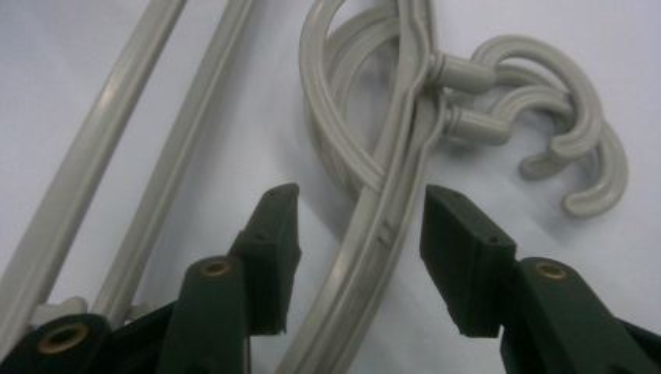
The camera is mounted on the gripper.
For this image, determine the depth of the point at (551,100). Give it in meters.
about 0.157 m
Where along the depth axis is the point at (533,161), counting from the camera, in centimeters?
about 15.7 cm
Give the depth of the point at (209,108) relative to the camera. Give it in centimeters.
about 17.1 cm
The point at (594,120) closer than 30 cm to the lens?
yes
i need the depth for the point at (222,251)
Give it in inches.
about 5.6 in
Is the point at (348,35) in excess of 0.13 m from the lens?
yes
